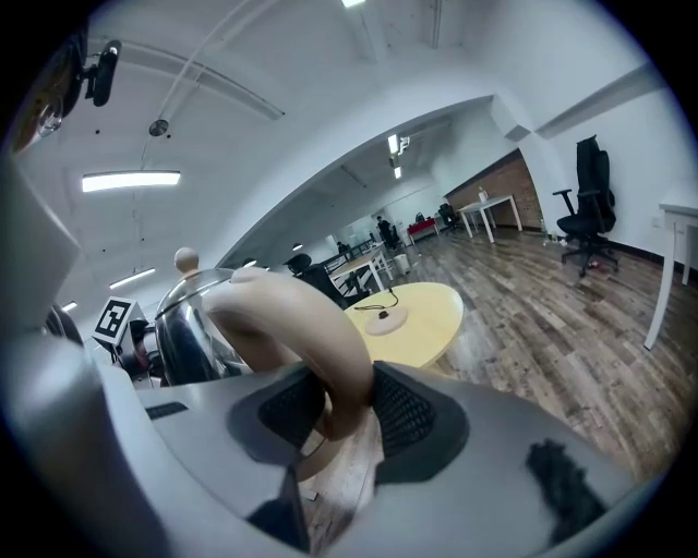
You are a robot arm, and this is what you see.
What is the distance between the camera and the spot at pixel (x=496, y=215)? Close to 3.05 m.
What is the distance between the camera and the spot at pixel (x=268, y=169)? Close to 2.18 m.
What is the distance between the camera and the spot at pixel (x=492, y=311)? Close to 1.21 m.
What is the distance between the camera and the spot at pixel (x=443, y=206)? Close to 4.80 m.
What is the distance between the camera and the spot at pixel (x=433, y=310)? Close to 0.51 m.
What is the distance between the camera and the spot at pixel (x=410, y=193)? Close to 5.08 m.
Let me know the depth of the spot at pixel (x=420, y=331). 0.44 m or so.
